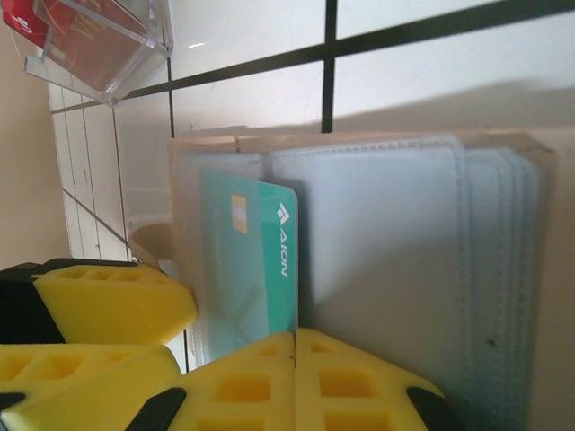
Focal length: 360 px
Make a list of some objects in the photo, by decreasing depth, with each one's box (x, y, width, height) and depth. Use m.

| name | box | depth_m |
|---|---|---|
| red packet | [37, 0, 109, 92] | 0.170 |
| clear plastic container | [23, 0, 150, 105] | 0.167 |
| teal bank card | [199, 170, 98, 190] | 0.099 |

